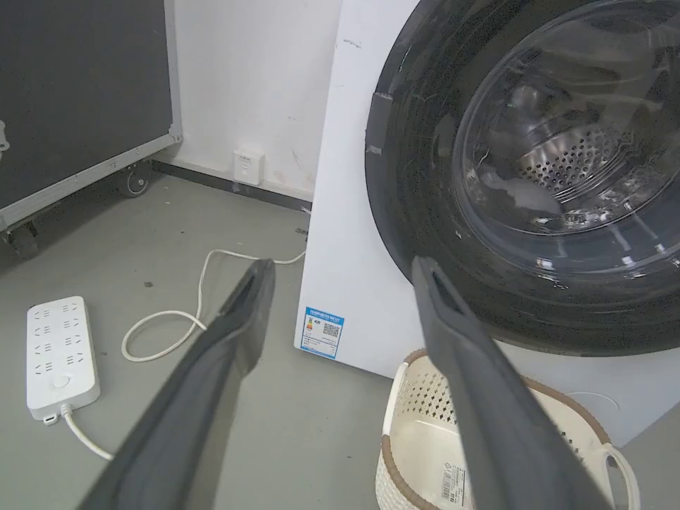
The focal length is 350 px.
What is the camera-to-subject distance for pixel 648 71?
32.5cm

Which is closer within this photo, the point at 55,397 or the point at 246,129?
the point at 55,397

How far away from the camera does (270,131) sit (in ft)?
3.41

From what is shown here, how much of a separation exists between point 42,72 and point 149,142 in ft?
1.17

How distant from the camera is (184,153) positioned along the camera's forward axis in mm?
1158

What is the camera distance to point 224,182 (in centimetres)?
118.2

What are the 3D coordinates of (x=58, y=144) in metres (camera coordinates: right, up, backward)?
(-0.592, 0.231, -0.713)

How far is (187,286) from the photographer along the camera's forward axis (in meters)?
0.80

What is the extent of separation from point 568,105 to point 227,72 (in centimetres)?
91.0

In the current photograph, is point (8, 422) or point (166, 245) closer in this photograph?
point (8, 422)

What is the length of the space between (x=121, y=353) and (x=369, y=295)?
1.536 feet

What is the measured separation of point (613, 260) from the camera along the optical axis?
41.6 cm

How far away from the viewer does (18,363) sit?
23.02 inches

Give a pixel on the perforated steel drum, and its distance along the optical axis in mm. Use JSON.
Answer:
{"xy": [569, 159], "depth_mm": 403}

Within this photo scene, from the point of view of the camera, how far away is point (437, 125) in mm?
372

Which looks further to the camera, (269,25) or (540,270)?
(269,25)

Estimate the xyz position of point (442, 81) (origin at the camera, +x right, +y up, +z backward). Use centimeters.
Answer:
(10.4, 17.7, -34.5)

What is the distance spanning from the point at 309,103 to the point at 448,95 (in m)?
0.69
